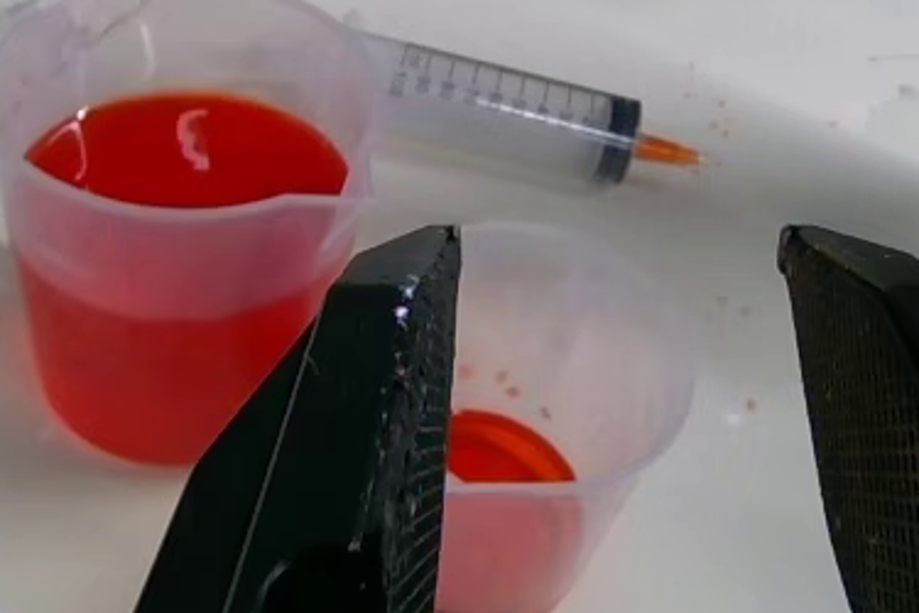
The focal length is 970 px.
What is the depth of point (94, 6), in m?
0.252
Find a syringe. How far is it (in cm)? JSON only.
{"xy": [452, 104], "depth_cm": 37.8}
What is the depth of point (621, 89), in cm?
45.8
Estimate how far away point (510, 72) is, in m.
0.384
